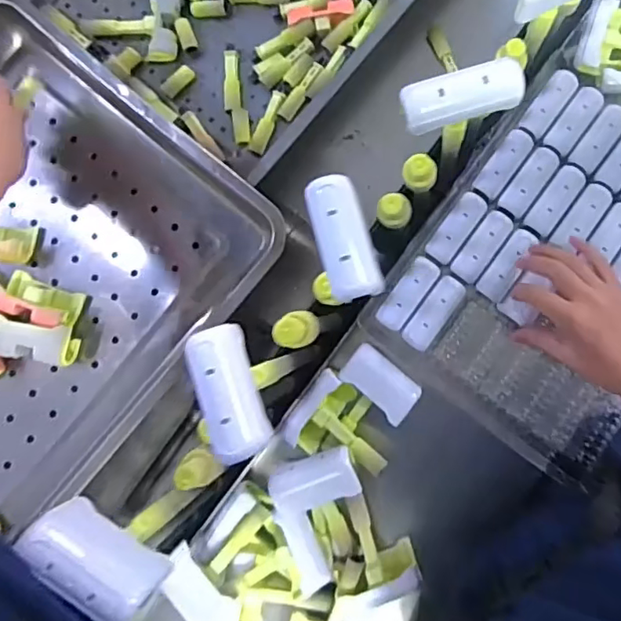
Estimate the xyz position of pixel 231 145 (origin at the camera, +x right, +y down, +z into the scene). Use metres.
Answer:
(-0.082, -0.186, 0.613)

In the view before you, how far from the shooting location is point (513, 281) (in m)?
0.516

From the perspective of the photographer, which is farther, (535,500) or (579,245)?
(535,500)

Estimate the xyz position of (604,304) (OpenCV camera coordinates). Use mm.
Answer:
(246, -4, 425)

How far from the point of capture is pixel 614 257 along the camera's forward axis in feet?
1.601

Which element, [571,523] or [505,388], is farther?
[505,388]

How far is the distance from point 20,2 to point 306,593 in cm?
60.6

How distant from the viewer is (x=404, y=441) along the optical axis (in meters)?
0.586

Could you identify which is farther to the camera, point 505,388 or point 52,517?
point 505,388

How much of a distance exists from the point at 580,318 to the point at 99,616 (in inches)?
14.28

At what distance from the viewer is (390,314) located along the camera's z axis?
0.538 m

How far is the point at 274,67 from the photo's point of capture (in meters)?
0.588

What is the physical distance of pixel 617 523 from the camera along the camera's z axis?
0.406 meters

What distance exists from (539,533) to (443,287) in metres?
0.219

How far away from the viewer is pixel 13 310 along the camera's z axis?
586mm

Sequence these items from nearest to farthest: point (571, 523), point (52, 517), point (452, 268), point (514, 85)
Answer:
point (514, 85) < point (52, 517) < point (571, 523) < point (452, 268)

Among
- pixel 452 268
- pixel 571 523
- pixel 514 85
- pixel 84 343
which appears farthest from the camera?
pixel 84 343

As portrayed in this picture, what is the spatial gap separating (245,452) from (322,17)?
0.459 m

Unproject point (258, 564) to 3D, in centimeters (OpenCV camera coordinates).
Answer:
(-3.6, 22.2, 57.4)

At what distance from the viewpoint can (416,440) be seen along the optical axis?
1.919 feet

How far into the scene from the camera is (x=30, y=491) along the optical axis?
59.7cm

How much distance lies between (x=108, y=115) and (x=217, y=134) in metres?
0.104

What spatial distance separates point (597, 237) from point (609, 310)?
103 millimetres
